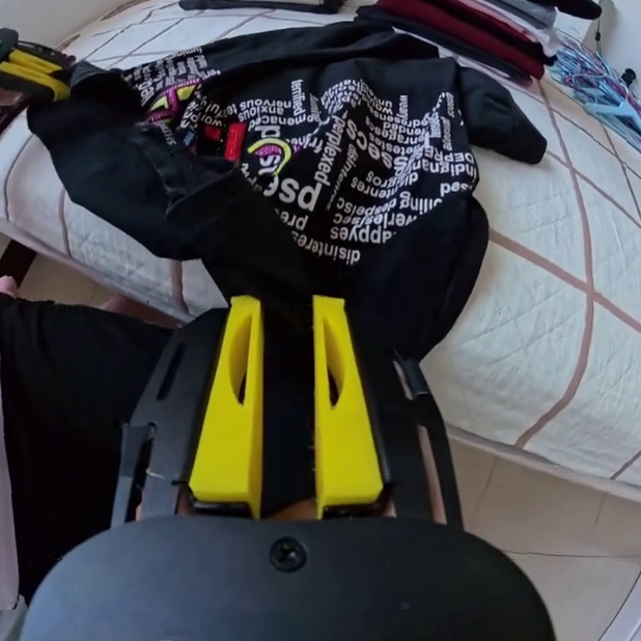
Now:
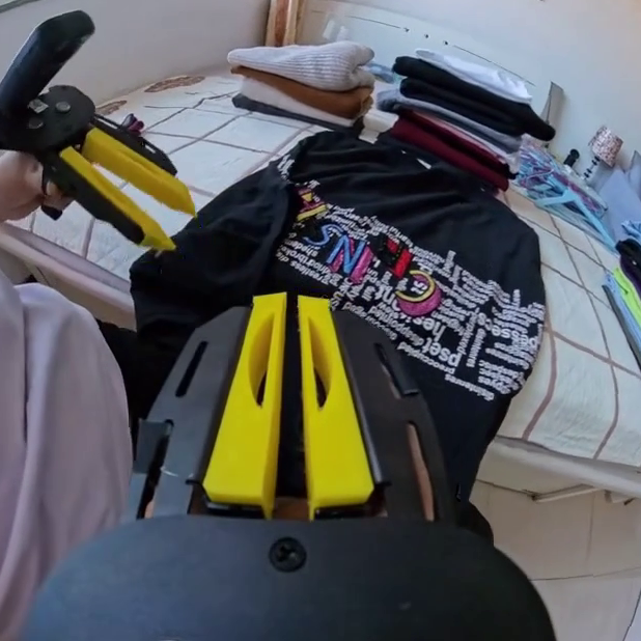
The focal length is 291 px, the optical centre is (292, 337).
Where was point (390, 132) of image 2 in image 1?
[375, 5]
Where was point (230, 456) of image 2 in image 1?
moved
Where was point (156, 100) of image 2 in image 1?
[107, 25]
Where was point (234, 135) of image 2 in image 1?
[170, 39]
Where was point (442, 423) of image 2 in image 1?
hidden
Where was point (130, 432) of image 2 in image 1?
[5, 418]
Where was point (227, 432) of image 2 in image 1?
moved
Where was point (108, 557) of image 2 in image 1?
on the gripper
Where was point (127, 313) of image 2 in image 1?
[59, 267]
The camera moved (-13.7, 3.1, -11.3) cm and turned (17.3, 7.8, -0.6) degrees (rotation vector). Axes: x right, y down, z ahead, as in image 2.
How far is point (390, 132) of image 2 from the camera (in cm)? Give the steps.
In image 1: (375, 5)
Lens distortion: too large to triangulate
Depth by eye ≈ 57.0 cm
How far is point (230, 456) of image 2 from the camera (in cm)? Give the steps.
In image 1: it moved, so can't triangulate
Depth by eye ≈ 6.5 cm
